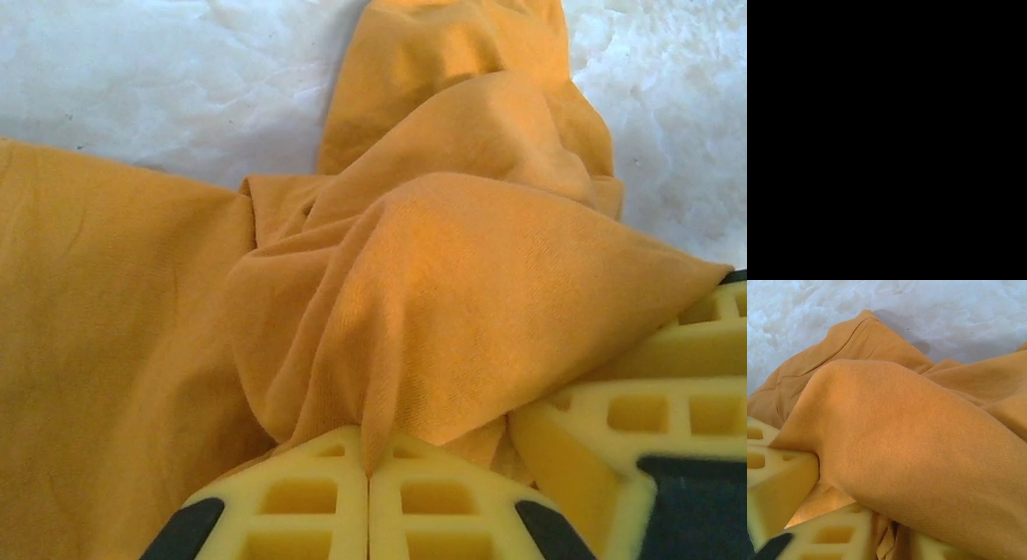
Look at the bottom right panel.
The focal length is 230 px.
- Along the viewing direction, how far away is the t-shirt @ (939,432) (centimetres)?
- 7.1 centimetres
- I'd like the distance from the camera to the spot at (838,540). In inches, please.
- 2.8 inches
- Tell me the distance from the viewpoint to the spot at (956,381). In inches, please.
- 5.9 inches
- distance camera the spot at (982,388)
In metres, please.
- 0.143 metres
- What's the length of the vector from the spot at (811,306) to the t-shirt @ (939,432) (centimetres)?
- 29.4 centimetres
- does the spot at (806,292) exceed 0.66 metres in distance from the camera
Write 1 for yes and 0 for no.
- 0
